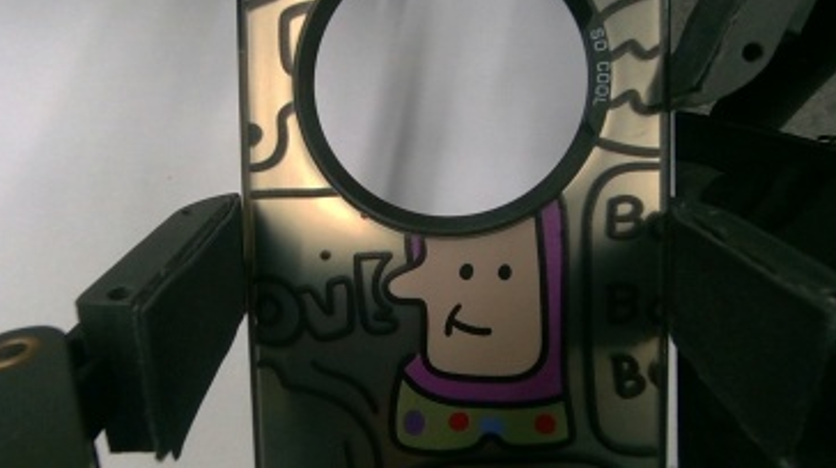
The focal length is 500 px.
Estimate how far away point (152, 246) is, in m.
0.073
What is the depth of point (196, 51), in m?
0.221
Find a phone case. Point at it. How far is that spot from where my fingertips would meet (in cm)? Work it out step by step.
Where the fingertips would meet: at (435, 226), depth ≈ 11.4 cm
Phone case: at (428, 370), depth ≈ 8.6 cm
Ahead = object depth - fingertip depth = 8.6 - 11.4 = -2.8 cm
Right of the fingertips ≈ -0.3 cm
Down from the fingertips ≈ 2.3 cm
Straight-line distance = sqrt(ahead^2 + right^2 + down^2) = sqrt((-2.8)^2 + (-0.3)^2 + 2.3^2) = 3.6 cm
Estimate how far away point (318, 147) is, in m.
0.087
